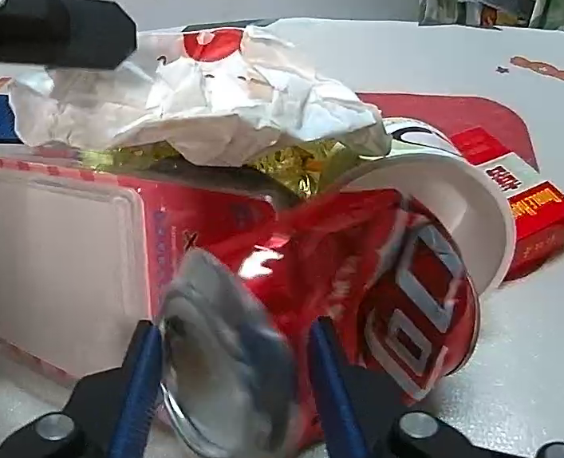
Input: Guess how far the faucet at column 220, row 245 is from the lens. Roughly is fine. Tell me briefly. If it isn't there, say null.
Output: null
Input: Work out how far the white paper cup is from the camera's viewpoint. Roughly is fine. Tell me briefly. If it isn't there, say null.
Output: Estimated at 17 cm.
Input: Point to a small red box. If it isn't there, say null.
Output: column 538, row 220
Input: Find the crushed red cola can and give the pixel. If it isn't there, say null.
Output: column 290, row 268
